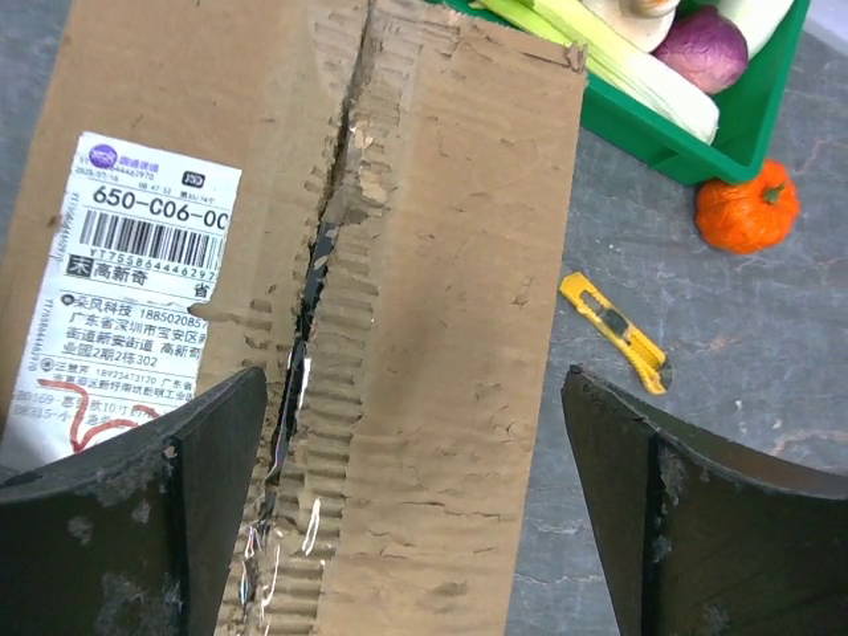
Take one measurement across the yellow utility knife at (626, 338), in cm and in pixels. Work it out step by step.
Real span ~ 12.6 cm
Edges: (570, 274), (669, 386)
Apparent span = sqrt((669 - 570)**2 + (386 - 274)**2) = 149 px
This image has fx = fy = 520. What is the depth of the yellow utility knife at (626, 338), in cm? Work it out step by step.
Depth = focal length * real span / apparent span = 520 * 12.6 / 149 = 44.0 cm
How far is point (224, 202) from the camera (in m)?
0.168
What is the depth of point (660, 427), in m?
0.098
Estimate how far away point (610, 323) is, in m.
0.412
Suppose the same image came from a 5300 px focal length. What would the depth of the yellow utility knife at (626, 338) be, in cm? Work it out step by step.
Depth = focal length * real span / apparent span = 5300 * 12.6 / 149 = 448.2 cm
